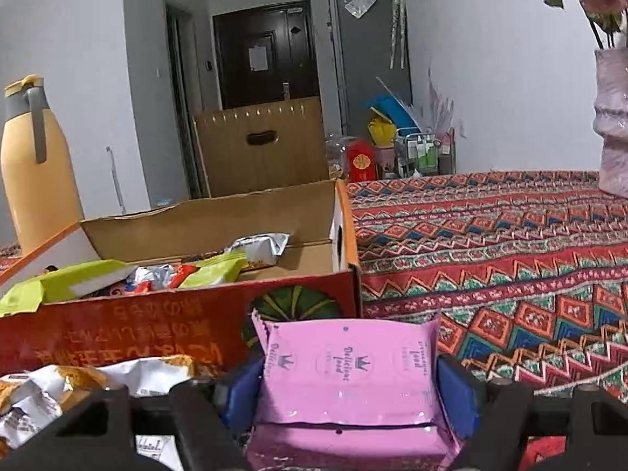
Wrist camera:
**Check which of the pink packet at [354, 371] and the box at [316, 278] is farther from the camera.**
the box

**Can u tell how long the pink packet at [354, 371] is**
roughly 54 mm

